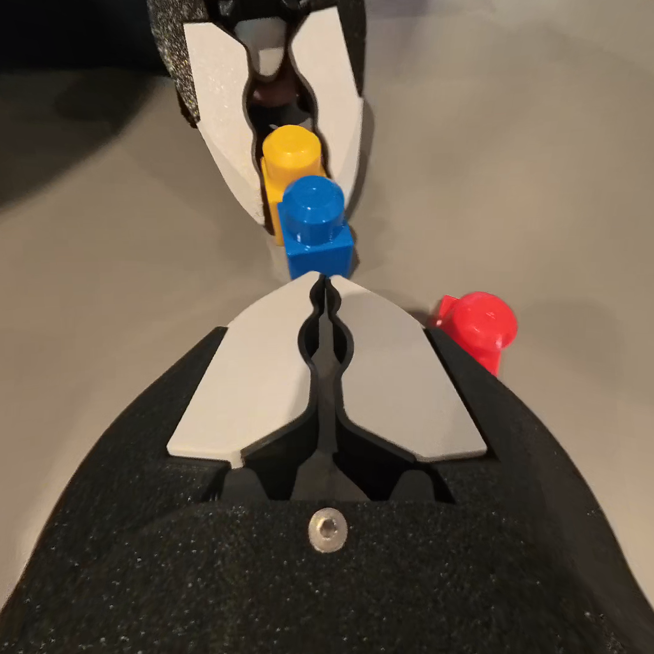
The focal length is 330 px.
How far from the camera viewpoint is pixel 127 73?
0.809ft

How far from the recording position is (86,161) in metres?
0.214

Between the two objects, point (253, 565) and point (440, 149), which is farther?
point (440, 149)

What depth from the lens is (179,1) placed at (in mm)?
138

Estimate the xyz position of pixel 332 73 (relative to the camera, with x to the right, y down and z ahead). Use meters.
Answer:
(0.003, -0.125, 0.153)

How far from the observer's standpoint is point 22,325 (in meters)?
0.174

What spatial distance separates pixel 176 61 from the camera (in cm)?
14.4

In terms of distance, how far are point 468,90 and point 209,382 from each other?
0.294 meters

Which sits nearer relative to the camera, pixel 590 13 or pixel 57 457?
pixel 57 457

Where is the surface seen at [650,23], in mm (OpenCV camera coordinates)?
(296, -279, 281)

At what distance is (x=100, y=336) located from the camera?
17.3 cm

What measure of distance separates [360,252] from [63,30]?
0.278m

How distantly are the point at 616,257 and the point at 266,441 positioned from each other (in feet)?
0.763

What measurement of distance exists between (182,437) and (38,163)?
25.5cm

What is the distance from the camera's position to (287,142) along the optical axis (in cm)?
14.5

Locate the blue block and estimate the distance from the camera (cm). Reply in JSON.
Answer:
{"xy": [315, 235], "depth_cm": 14.2}

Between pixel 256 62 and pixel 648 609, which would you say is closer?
pixel 648 609

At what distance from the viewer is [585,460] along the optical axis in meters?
0.156
